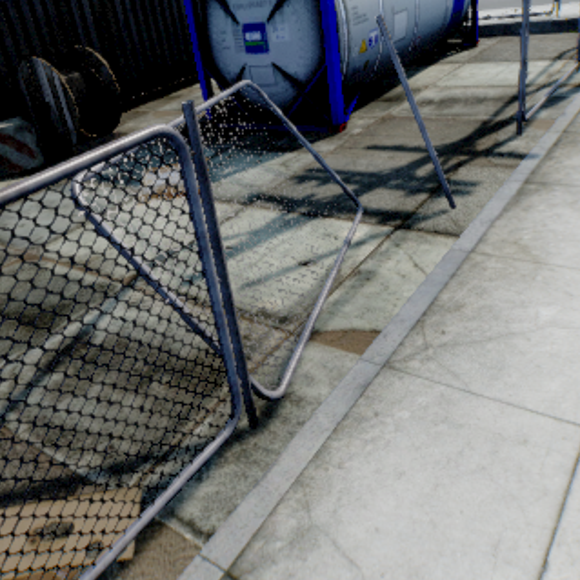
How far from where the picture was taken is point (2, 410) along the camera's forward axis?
4.48 metres

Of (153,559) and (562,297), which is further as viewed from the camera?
(562,297)

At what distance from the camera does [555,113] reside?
29.2ft

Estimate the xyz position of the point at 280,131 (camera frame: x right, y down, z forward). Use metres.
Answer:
(-0.18, -2.82, 10.11)

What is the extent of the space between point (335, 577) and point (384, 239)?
12.2 ft

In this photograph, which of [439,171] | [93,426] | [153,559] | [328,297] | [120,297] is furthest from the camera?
[439,171]

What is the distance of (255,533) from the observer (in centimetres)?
333

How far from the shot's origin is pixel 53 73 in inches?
388

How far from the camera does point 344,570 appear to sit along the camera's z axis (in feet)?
10.2

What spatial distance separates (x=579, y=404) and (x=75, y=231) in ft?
19.7

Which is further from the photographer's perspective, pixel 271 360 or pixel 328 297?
pixel 328 297

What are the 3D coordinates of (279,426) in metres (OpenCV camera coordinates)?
(-0.09, 0.90, 4.01)

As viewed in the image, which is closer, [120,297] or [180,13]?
[120,297]

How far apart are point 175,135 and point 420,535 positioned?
2.44m

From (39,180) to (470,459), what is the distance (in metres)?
2.85

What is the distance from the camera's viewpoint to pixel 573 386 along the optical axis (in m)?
4.03

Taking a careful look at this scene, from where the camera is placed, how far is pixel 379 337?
15.5ft

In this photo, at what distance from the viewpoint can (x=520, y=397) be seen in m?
4.00

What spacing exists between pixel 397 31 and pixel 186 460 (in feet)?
31.0

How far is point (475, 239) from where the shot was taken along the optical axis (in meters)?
5.90

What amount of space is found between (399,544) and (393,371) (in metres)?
1.38

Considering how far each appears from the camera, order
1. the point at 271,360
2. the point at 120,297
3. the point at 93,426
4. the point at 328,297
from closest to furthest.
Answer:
1. the point at 93,426
2. the point at 271,360
3. the point at 328,297
4. the point at 120,297

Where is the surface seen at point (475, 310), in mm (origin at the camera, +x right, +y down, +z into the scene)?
(1487, 140, 4882)
